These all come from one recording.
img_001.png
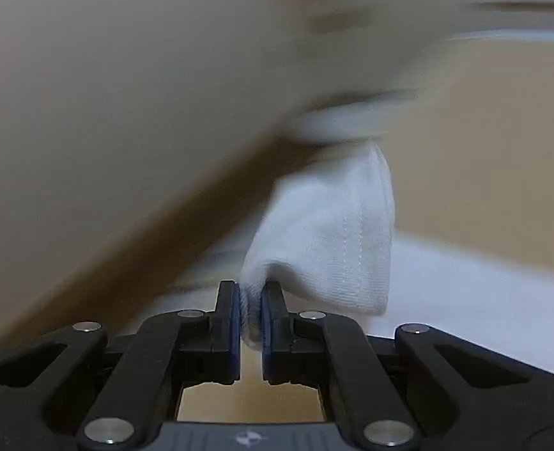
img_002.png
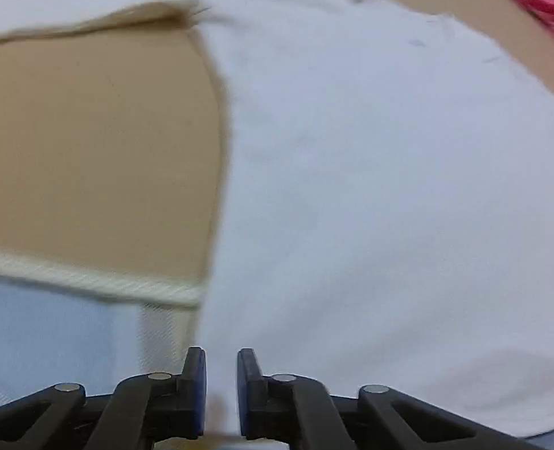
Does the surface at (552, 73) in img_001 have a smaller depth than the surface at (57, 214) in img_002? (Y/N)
N.
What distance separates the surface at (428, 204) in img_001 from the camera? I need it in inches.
15.9 inches.
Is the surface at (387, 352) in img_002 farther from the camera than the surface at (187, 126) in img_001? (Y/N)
N.
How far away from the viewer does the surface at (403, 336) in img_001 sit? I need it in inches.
3.9 inches.
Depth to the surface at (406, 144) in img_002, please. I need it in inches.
11.4 inches.
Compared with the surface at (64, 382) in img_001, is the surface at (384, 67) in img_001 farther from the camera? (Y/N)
Y.
